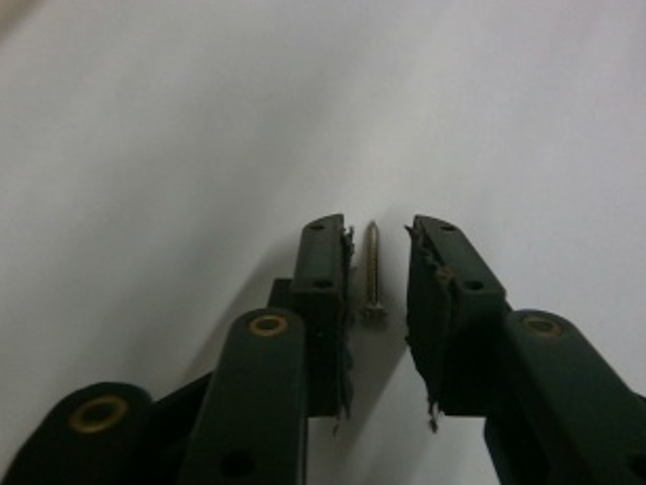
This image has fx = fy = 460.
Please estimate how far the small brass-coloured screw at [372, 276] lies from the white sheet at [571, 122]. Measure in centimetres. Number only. 7.8
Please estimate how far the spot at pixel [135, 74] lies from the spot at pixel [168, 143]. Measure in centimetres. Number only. 2.4
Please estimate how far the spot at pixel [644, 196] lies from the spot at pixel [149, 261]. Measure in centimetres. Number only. 13.7
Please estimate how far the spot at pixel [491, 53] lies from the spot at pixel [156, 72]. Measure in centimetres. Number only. 10.0
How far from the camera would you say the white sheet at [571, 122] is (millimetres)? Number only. 132
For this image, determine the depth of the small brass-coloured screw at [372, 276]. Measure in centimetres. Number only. 11.4
